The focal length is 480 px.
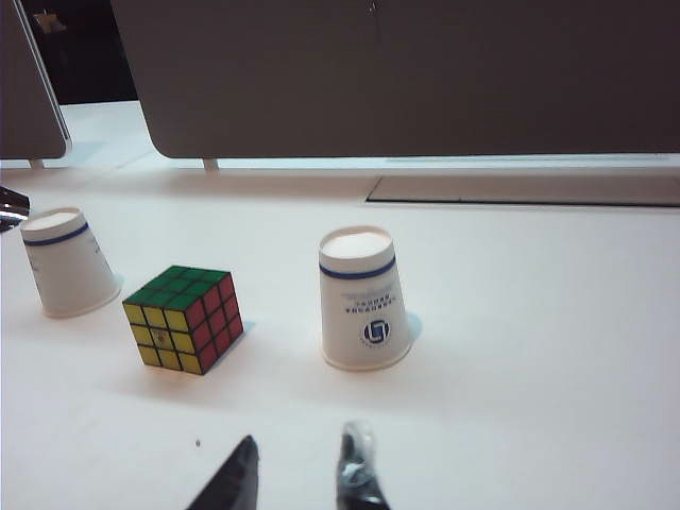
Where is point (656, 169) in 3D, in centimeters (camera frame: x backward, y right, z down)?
(-63.3, 40.4, -11.0)

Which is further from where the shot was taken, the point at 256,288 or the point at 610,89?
the point at 610,89

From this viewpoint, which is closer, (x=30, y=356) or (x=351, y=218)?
(x=30, y=356)

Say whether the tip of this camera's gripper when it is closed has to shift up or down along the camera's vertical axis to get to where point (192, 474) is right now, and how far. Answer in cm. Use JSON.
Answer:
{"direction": "down", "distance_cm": 9.2}

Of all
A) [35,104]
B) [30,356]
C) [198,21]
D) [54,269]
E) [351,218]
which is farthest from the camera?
[35,104]

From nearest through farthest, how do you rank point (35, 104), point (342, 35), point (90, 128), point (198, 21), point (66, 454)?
point (66, 454) → point (342, 35) → point (198, 21) → point (35, 104) → point (90, 128)

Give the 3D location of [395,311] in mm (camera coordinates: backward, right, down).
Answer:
(-343, 35, 41)

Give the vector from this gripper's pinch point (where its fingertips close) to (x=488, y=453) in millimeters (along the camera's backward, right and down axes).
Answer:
(-181, 90, 77)

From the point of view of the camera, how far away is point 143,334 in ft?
1.20

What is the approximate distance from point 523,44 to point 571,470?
0.51m

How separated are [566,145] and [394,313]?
0.44 m

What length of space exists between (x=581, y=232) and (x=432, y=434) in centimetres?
31.3

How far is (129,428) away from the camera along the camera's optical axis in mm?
322

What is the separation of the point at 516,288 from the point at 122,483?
328 mm

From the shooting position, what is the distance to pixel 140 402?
1.124 ft

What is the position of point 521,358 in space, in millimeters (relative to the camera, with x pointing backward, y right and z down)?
(-344, 124, 74)

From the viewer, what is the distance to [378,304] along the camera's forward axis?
331mm

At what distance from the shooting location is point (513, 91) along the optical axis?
2.062 ft

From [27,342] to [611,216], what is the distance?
1.928 feet

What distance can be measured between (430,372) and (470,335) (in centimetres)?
5.2

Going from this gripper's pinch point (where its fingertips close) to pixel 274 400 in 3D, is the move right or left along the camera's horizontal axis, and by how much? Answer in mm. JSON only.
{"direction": "left", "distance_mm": 40}

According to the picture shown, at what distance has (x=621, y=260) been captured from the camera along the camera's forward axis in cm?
44.6

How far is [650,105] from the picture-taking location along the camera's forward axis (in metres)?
0.59

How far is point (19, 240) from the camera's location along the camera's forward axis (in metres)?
0.64

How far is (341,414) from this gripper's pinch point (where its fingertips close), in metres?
0.23

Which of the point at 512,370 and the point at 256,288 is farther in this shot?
the point at 256,288

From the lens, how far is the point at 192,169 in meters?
0.85
